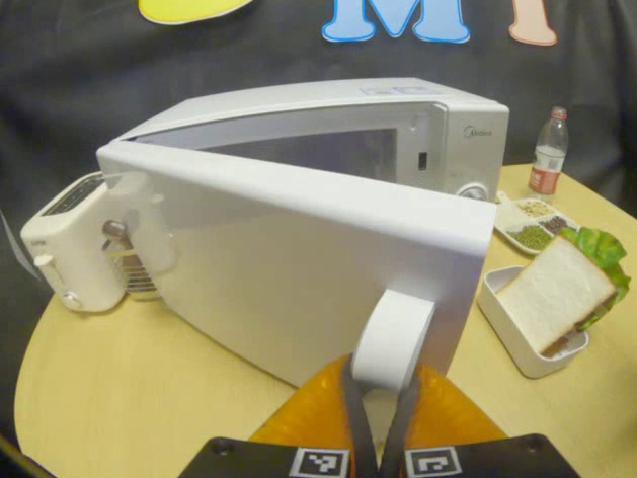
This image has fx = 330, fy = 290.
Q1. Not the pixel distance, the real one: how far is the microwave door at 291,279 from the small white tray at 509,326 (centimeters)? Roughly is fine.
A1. ~27 cm.

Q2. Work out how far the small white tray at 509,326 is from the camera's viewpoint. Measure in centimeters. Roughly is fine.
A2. ~30 cm.

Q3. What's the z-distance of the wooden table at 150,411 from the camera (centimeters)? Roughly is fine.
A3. ~29 cm.

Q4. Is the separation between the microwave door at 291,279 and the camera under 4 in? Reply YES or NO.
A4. NO.

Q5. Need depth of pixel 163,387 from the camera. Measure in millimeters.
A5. ~322 mm.

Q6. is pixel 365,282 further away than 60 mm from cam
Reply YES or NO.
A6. YES.

